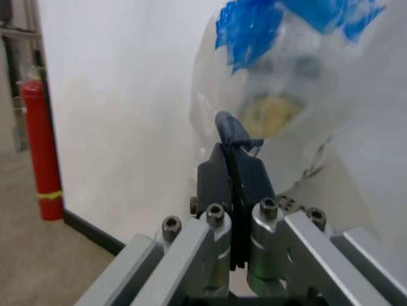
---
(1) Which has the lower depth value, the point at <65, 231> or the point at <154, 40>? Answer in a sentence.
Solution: The point at <65, 231> and the point at <154, 40> differ in depth, and the closer of them is the point at <154, 40>.
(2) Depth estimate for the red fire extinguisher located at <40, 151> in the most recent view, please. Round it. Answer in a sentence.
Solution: The distance between the camera and the red fire extinguisher located at <40, 151> in the most recent view comes out to 82 cm.
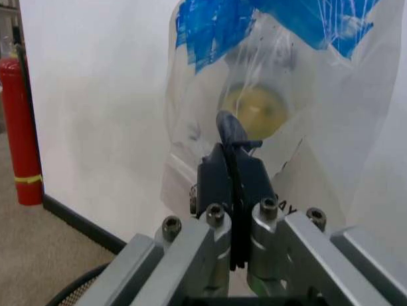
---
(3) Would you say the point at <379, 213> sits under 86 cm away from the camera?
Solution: yes
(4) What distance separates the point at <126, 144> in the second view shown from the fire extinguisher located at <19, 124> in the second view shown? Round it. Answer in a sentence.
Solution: The actual distance between the point at <126, 144> in the second view shown and the fire extinguisher located at <19, 124> in the second view shown is close to 51 cm.
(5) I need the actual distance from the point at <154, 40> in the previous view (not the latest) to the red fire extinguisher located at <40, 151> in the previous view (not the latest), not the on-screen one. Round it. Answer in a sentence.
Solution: The point at <154, 40> in the previous view (not the latest) and the red fire extinguisher located at <40, 151> in the previous view (not the latest) sit about 63 cm from each other.
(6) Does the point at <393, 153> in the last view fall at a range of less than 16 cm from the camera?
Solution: no
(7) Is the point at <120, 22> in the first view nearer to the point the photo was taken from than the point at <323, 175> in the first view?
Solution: no
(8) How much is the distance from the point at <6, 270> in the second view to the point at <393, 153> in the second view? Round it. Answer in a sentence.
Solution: The distance from the point at <6, 270> in the second view to the point at <393, 153> in the second view is 95 cm.
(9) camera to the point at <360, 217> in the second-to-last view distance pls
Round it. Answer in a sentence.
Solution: The distance between the camera and the point at <360, 217> in the second-to-last view comes out to 38 cm.
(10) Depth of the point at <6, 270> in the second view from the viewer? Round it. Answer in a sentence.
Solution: Looking through the camera, the point at <6, 270> in the second view is about 62 cm away.
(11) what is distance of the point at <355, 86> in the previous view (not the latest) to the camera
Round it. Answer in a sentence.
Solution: Seen from the camera, the point at <355, 86> in the previous view (not the latest) lies at a depth of 34 cm.
